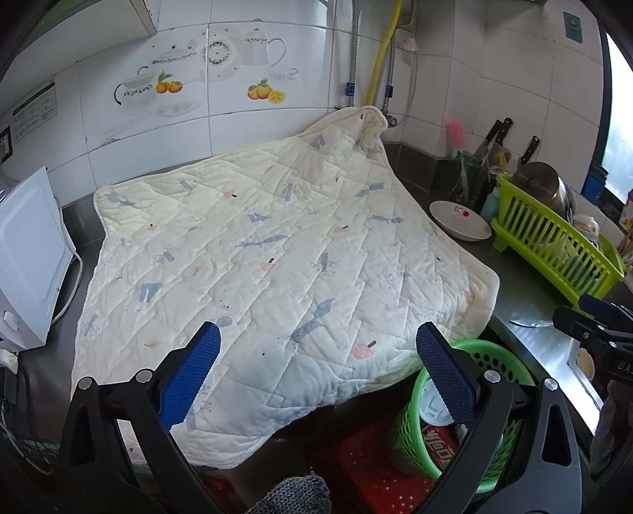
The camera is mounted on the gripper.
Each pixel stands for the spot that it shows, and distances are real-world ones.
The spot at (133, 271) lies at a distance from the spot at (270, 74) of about fifty-four centimetres.
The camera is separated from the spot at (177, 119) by forty-four centimetres.
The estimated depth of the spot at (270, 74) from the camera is forty-eight centimetres.
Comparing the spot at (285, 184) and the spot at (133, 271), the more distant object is the spot at (285, 184).
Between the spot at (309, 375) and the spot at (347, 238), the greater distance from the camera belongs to the spot at (347, 238).
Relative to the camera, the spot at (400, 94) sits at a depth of sixty-six centimetres.
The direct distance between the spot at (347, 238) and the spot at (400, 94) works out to fifty-eight centimetres.
